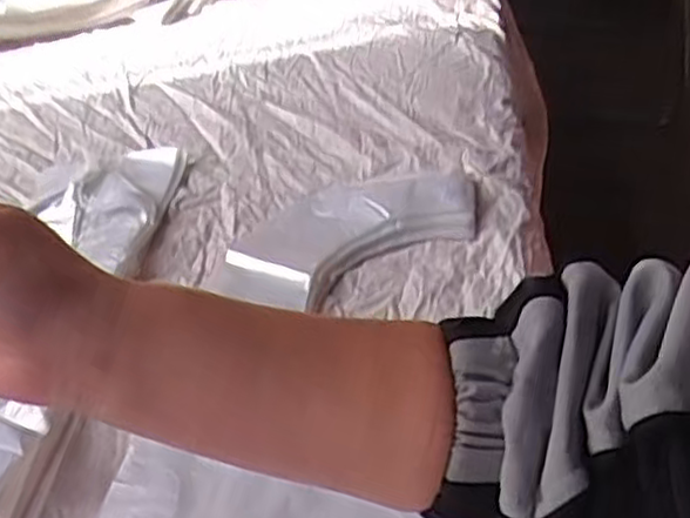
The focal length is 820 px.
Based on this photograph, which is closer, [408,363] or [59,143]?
[408,363]

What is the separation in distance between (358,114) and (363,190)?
129mm

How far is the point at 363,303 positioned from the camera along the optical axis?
556 millimetres

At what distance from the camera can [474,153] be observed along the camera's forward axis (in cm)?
66.6

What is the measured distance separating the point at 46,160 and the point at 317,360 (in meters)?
0.506

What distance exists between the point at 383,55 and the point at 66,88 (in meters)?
0.317

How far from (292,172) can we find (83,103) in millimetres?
250

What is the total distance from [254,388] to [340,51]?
579 mm

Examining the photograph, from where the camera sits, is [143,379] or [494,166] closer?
[143,379]

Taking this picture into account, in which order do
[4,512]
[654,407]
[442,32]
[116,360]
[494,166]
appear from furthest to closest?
1. [442,32]
2. [494,166]
3. [4,512]
4. [116,360]
5. [654,407]

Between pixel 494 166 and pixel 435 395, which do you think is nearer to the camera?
pixel 435 395

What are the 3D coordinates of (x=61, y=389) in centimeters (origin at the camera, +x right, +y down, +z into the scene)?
(-10.6, 4.8, 30.3)

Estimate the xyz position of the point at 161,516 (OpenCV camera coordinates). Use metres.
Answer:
(-0.098, 0.137, 0.438)

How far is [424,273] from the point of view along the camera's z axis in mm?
579

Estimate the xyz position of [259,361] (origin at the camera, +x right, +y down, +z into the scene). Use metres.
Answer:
(-0.031, 0.037, 0.297)

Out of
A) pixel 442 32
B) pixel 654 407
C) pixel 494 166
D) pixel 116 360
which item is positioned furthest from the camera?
pixel 442 32

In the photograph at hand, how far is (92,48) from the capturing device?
2.798ft

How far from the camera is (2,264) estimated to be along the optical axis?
0.939 feet

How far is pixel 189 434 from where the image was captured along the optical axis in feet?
1.017

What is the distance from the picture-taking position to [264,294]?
553 millimetres

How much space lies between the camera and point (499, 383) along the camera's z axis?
30.5 centimetres

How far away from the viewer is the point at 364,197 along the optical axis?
2.028ft

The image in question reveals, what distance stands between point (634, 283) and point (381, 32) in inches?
22.90
